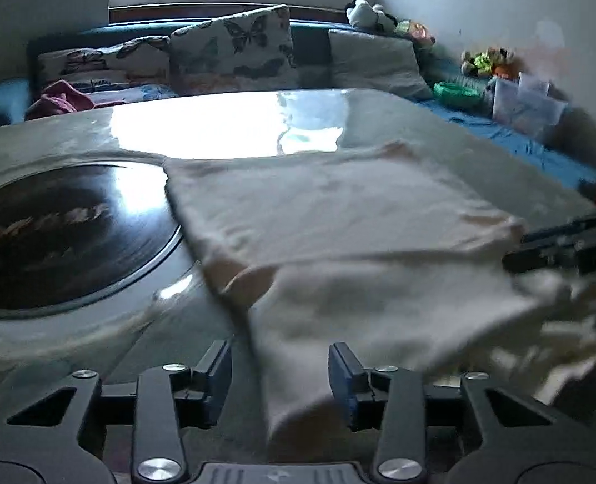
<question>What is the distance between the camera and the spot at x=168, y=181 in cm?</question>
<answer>36</answer>
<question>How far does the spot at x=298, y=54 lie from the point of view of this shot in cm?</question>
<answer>208</answer>
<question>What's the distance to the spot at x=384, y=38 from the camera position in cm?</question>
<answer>219</answer>
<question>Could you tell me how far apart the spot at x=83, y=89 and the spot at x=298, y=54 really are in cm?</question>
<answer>114</answer>
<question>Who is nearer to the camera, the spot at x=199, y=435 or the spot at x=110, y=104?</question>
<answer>spot at x=199, y=435</answer>
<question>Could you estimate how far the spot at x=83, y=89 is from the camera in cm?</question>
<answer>148</answer>
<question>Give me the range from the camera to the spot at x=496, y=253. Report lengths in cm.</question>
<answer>29</answer>
